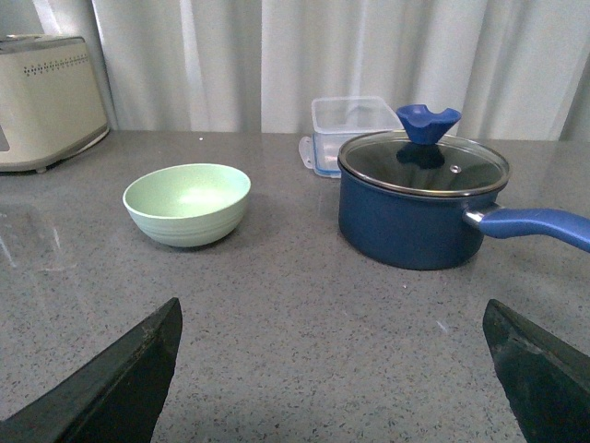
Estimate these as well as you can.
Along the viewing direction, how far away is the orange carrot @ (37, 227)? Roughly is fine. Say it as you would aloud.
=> Not found.
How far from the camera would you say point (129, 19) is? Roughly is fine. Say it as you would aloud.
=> Sixty-four centimetres.
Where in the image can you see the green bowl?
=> (186, 204)
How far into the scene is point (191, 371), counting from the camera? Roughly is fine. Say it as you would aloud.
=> Twenty-six centimetres.
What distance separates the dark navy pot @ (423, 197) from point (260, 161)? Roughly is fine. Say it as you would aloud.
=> Thirty-six centimetres.
